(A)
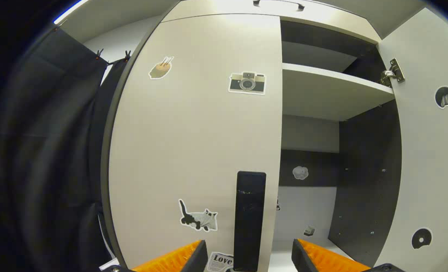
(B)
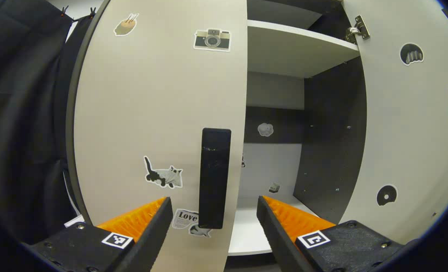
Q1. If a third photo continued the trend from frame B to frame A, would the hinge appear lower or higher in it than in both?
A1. lower

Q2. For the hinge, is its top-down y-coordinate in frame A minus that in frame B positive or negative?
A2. positive

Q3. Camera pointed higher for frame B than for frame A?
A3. no

